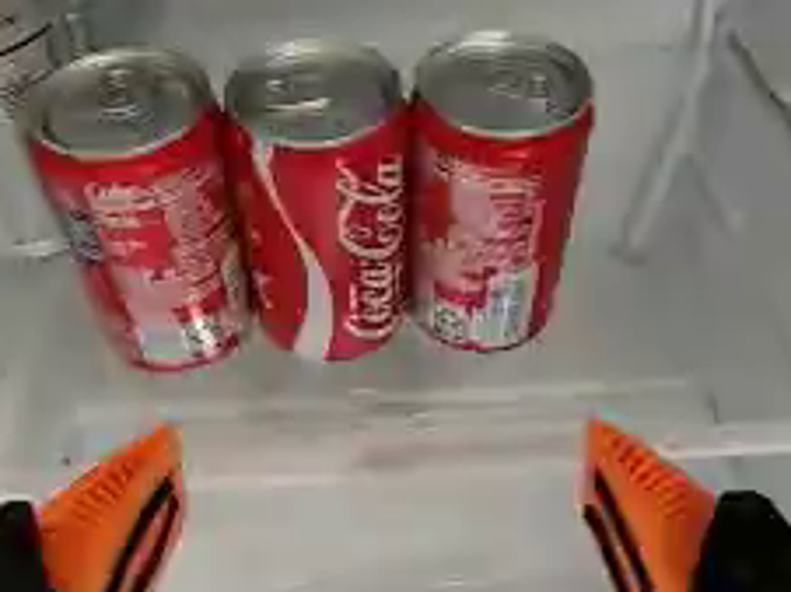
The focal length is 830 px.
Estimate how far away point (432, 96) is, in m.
0.248
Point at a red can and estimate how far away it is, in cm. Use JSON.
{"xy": [316, 110], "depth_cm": 25.0}
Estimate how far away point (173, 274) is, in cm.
26.8
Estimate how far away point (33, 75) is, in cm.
29.0
